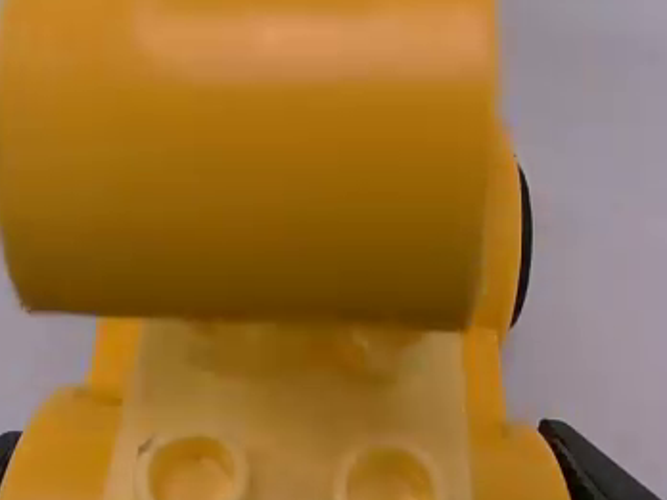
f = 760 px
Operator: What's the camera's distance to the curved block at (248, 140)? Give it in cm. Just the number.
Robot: 4.3
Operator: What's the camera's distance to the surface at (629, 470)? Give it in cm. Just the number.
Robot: 10.9
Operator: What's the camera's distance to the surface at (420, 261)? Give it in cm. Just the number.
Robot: 4.7
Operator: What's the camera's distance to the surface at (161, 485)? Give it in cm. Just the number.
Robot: 6.2
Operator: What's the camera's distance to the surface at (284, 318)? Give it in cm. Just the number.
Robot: 5.2
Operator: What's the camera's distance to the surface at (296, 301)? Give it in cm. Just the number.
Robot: 5.0
